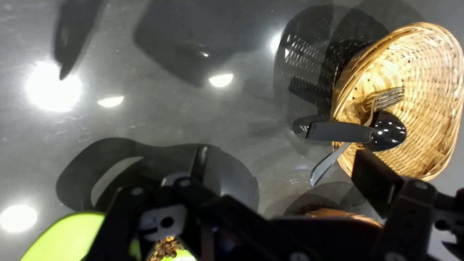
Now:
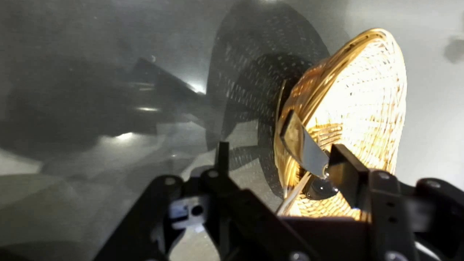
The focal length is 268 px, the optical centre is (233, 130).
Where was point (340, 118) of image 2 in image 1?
[400, 81]
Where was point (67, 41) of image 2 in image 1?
[191, 77]
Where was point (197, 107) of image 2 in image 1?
[267, 96]
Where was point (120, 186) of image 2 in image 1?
[225, 148]
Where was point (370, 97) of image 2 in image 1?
[429, 63]
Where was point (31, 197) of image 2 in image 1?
[184, 156]
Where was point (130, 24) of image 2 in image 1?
[221, 57]
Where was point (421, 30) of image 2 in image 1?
out of view
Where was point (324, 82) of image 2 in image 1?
[354, 76]
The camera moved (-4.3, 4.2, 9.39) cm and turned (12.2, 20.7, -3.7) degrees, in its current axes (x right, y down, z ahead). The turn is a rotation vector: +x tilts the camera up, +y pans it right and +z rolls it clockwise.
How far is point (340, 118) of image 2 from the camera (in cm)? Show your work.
Match in image 1: (400, 81)
Lens distortion: small
Corrected for the turn = (400, 81) rotated by (-12.2, -20.7, 3.7) degrees = (286, 148)
Shift in x = 286 − 340 = -54 px
Pixels from centre = 286 − 233 = 53 px
Depth = (focal length × move right − pixels from centre × move ahead) / shift = (268 × (-4.3) − 53 × 9.39) / (-54) = (-1152.4 − 497.67) / (-54) = -1650.07 / (-54) = 30.6 cm
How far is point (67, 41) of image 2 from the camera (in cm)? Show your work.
Match in image 1: (191, 77)
Lens distortion: small
Corrected for the turn = (191, 77) rotated by (-12.2, -20.7, 3.7) degrees = (85, 126)
Shift in y = 126 − 41 = 85 px
Pixels from centre = 126 − 130 = -4 px
Depth = (focal length × move down − pixels from centre × move ahead) / shift = (268 × 4.2 − (-4) × 9.39) / 85 = (1125.6 − (-37.56)) / 85 = 1163.16 / 85 = 13.7 cm
